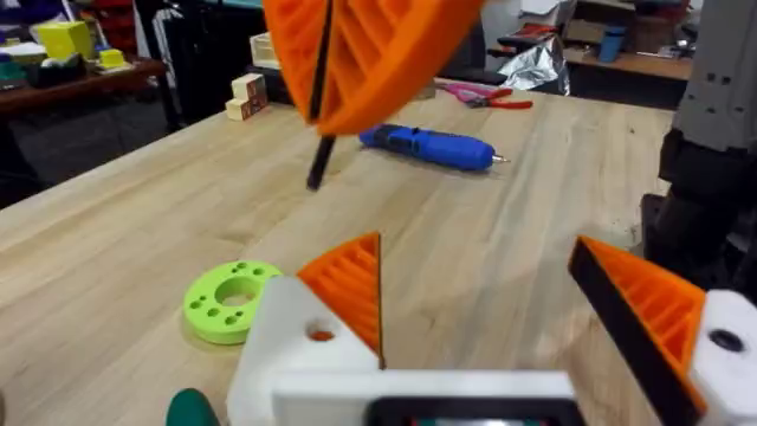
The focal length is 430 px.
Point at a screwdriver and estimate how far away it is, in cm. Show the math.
Pixel: (458, 152)
Edges: (431, 161), (436, 132)
Size in the image = sqrt((436 - 431)**2 + (161 - 132)**2) = 29 px
Actual size ~ 4.2 cm
Depth = focal length * actual size / size in the image = 430 * 4.2 / 29 = 62.3 cm
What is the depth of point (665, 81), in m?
1.69
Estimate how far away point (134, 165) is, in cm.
61.7
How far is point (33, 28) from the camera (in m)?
1.30
